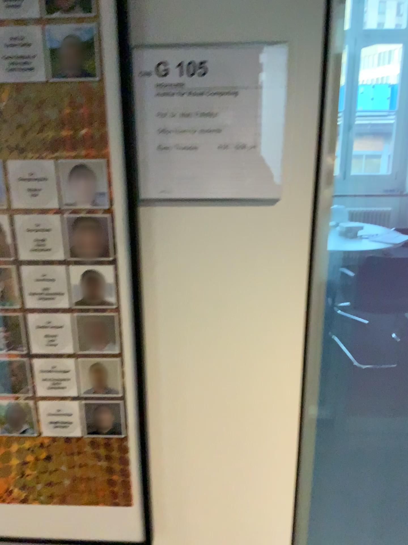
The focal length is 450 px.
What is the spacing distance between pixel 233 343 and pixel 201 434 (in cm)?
19

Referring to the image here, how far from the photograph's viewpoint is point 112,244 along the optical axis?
2.28ft

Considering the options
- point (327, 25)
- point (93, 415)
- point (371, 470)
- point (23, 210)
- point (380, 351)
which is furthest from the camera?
point (380, 351)

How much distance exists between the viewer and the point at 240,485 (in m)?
0.84

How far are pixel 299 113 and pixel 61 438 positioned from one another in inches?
26.3

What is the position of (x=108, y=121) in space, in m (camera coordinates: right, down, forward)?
(-0.13, -0.20, 0.64)

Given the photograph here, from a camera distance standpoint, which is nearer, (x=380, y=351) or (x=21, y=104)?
(x=21, y=104)

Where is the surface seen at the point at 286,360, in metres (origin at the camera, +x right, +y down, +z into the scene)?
(0.14, 0.16, 0.77)

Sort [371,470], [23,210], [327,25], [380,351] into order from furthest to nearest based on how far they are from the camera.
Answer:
[380,351], [371,470], [23,210], [327,25]

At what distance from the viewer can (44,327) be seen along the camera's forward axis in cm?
74

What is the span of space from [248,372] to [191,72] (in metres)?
0.48

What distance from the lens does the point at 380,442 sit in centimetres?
245

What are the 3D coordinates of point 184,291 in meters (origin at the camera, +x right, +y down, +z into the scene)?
(-0.03, 0.04, 0.74)

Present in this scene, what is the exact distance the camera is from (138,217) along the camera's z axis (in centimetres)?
71

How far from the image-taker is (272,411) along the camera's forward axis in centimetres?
80

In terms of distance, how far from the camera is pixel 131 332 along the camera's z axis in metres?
0.75

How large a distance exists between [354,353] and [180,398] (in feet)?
9.55

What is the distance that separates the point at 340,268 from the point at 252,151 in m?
2.97

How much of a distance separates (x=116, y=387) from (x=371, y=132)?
6.00ft

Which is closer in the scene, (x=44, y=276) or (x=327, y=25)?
(x=327, y=25)

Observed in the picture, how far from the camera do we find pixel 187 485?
846mm

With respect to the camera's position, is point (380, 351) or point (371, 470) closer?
point (371, 470)

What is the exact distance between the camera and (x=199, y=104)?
2.13 ft
